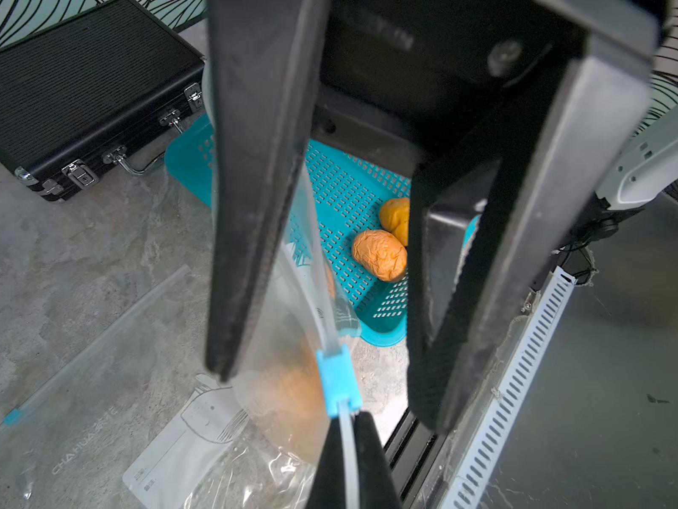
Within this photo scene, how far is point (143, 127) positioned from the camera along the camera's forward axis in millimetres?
446

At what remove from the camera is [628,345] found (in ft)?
1.455

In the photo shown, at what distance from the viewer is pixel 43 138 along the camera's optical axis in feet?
1.276

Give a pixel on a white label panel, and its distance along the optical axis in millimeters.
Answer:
[176, 440], 344 millimeters

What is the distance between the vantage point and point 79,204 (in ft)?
1.409

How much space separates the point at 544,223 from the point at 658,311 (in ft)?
2.188

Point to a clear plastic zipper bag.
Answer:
[84, 461]

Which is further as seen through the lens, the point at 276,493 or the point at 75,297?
the point at 75,297

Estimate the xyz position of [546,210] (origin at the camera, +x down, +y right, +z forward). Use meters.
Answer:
(-0.008, 0.041, 0.055)

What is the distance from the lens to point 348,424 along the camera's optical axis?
0.249 feet

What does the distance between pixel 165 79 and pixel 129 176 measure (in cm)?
14.9

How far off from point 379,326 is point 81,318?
384 mm

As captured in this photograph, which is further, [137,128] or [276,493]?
[137,128]

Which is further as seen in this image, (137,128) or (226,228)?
(137,128)

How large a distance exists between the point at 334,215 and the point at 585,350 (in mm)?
447

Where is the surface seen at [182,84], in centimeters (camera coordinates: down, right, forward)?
(-24.6, -24.1, 45.7)

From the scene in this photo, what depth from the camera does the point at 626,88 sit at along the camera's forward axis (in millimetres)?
49

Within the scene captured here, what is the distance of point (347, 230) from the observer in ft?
1.512

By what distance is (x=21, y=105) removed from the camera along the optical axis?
1.334 ft
